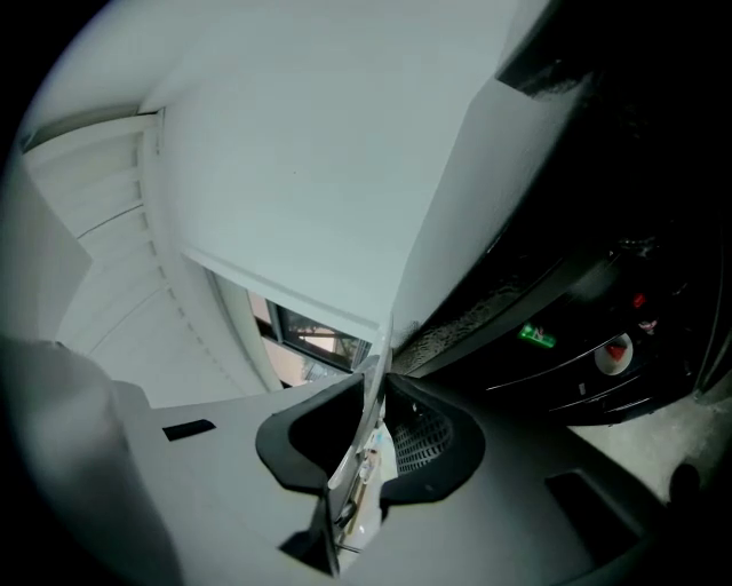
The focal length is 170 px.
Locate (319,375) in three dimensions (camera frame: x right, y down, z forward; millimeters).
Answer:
(-650, 980, 1857)

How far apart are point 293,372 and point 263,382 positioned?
4.855 ft

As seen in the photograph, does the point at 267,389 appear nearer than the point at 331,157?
No

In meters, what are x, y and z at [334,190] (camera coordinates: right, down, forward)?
(-0.110, -0.273, 0.420)

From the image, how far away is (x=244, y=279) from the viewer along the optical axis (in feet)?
2.514

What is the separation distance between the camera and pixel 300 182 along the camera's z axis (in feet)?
1.400

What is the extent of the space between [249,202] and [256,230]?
11.3 centimetres

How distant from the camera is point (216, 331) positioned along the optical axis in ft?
5.072

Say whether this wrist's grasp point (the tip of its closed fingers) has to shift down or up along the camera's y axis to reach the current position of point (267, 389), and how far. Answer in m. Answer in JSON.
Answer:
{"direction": "down", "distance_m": 1.970}

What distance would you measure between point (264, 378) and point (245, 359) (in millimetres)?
624

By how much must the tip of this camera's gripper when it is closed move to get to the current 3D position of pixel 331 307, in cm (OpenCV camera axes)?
(-18.2, 1.2, 61.8)

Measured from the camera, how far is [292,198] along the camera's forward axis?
1.524ft

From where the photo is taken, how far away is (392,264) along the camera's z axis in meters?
0.514

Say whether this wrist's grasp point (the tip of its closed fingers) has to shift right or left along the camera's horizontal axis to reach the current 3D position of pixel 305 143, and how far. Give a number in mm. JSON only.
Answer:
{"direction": "left", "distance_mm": 175}

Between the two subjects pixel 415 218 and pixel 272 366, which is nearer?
pixel 415 218

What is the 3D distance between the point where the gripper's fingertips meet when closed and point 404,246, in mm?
411

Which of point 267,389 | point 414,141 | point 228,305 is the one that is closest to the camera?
point 414,141

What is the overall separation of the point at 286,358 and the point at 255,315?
677 mm

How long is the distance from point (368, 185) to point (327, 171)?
0.120 m

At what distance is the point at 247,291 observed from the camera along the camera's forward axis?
119.6 cm

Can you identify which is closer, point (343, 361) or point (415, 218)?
point (415, 218)

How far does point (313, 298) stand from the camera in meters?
0.722

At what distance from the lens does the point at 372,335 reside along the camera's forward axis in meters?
0.726

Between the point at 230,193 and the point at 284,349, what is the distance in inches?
62.17

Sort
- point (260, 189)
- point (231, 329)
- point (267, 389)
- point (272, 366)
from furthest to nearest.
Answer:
point (267, 389) > point (272, 366) > point (231, 329) > point (260, 189)

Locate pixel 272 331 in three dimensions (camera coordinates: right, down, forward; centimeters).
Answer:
(-102.2, 39.1, 155.8)

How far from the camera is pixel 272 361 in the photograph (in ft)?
6.387
